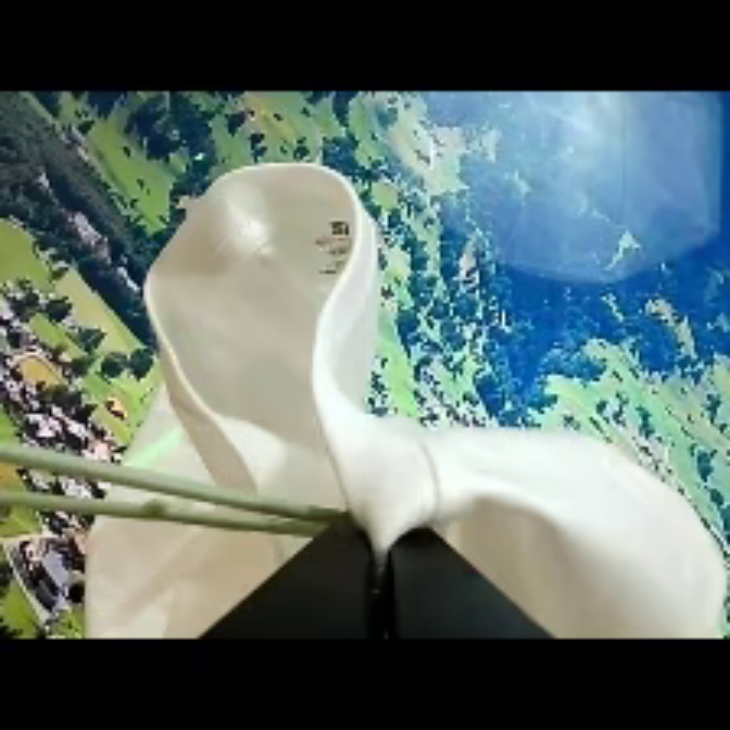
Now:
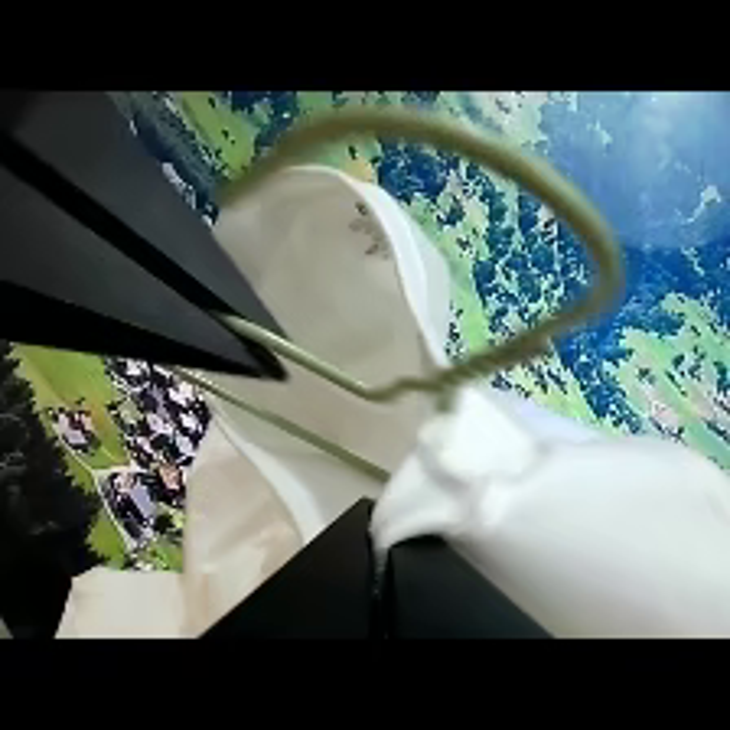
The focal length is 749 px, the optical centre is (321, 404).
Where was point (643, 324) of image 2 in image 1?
[566, 370]
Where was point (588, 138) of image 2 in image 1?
[507, 187]
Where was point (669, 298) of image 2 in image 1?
[591, 343]
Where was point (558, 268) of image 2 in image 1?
[481, 317]
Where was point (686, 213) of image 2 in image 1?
[604, 260]
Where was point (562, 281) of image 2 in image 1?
[484, 330]
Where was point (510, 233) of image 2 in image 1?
[432, 281]
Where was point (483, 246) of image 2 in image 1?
[406, 294]
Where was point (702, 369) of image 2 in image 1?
[625, 415]
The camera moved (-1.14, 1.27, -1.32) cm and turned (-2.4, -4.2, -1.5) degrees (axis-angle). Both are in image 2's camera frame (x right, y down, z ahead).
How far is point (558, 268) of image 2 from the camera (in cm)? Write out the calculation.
In image 1: (481, 317)
Lens distortion: small
With the camera's turn undone = (481, 317) rotated by (2.4, 4.2, 1.5) degrees = (543, 288)
Shift in y = 288 - 268 = 20 px
Pixels from centre = 288 - 404 = -116 px
Depth = (focal length · move down - pixels from centre · move ahead) / shift = (749 · 1.27 - (-116) · (-1.32)) / 20 = (951.23 - 153.12) / 20 = 798.11 / 20 = 39.9 cm
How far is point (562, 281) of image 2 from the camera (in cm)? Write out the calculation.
In image 1: (484, 330)
Lens distortion: small
With the camera's turn undone = (484, 330) rotated by (2.4, 4.2, 1.5) degrees = (546, 302)
Shift in y = 302 - 281 = 21 px
Pixels from centre = 302 - 404 = -102 px
Depth = (focal length · move down - pixels from centre · move ahead) / shift = (749 · 1.27 - (-102) · (-1.32)) / 21 = (951.23 - 134.64) / 21 = 816.59 / 21 = 38.9 cm
